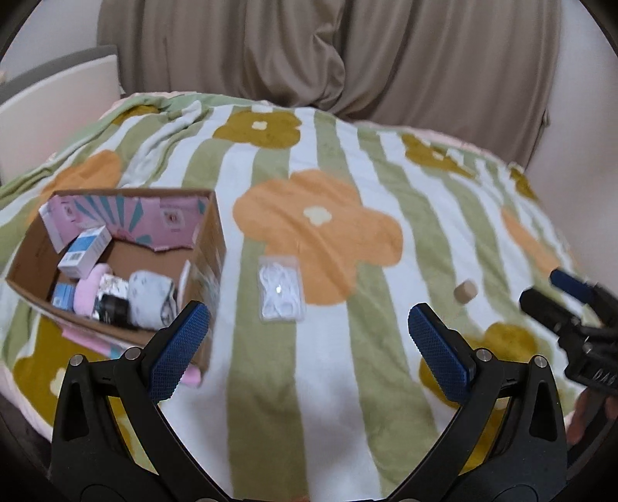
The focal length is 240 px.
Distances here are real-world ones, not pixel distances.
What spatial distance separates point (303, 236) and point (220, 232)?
0.119 meters

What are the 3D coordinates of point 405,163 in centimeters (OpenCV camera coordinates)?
(25.7, -19.4, 58.1)

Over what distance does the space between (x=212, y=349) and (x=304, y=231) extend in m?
0.202

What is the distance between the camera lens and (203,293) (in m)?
0.203

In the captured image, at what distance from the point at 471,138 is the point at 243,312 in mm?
1189

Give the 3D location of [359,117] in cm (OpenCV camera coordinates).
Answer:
(20.9, -49.4, 89.5)

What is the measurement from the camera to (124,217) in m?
0.246

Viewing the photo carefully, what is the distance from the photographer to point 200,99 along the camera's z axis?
67.4cm

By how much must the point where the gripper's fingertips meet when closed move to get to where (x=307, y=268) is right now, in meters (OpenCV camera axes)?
(-0.002, 0.008, 0.180)

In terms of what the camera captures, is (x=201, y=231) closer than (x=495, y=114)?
Yes

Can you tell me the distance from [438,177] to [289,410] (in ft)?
1.770

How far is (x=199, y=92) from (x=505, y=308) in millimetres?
1193

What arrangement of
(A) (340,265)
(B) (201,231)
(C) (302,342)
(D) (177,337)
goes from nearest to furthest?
(D) (177,337) → (B) (201,231) → (C) (302,342) → (A) (340,265)

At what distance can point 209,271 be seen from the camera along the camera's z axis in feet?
0.727

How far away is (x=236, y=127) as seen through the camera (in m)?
0.607

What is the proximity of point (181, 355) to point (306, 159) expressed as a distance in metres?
0.509

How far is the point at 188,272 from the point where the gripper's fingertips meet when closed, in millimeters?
104

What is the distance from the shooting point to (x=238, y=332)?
0.800 feet

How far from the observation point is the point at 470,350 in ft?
0.213

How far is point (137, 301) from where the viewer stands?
0.652 ft

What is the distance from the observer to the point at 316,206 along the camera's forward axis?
0.393 m

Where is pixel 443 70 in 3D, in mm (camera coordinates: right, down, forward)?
(572, -705, 708)

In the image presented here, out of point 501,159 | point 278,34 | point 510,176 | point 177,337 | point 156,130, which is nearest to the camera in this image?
point 177,337

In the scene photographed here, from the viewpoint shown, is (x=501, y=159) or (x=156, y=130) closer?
(x=156, y=130)

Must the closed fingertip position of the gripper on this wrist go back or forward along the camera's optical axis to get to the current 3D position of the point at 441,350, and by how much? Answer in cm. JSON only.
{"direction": "back", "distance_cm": 5.7}

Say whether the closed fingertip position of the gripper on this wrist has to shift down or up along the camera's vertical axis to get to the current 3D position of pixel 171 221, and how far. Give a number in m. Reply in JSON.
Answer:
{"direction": "up", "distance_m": 0.053}

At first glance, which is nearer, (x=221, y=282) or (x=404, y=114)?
(x=221, y=282)
